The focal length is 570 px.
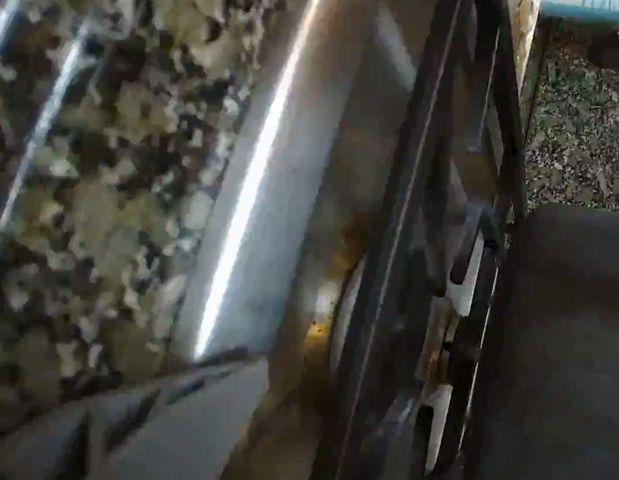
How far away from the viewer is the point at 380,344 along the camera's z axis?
0.487 ft

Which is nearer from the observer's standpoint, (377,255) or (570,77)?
(377,255)

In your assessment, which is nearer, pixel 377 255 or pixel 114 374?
pixel 114 374

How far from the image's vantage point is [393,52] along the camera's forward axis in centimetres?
19.3

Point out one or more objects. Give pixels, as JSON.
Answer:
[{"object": "black grate", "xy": [455, 206]}]

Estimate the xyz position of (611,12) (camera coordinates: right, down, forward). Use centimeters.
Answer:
(31.6, -24.9, 54.3)

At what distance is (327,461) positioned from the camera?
0.138m

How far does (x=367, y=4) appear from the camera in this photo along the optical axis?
0.161 m

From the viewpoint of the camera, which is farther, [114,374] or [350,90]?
[350,90]

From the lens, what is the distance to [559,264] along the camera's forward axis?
0.558 ft

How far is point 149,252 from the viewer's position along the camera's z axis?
0.115 meters

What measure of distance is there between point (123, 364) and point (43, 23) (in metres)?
0.061

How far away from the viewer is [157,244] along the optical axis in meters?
0.116

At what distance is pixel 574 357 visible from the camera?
15.7 centimetres

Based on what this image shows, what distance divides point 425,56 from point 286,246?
66 mm

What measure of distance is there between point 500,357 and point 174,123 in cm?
11.6

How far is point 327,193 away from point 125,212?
70 mm

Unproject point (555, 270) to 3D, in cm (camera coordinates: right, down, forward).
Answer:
(7.6, 1.0, 16.9)
